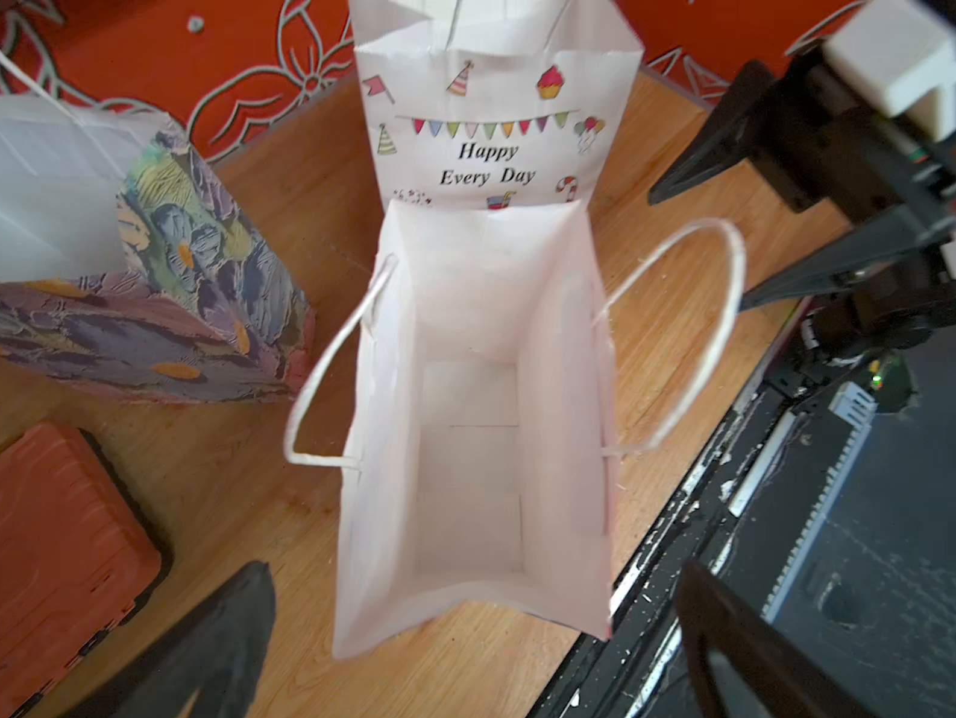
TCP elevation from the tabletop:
345 mm
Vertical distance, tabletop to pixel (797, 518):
0 mm
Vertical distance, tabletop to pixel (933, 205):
307 mm
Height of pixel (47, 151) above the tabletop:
239 mm
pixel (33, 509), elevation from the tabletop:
55 mm
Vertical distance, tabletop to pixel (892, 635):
0 mm
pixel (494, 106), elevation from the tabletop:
227 mm
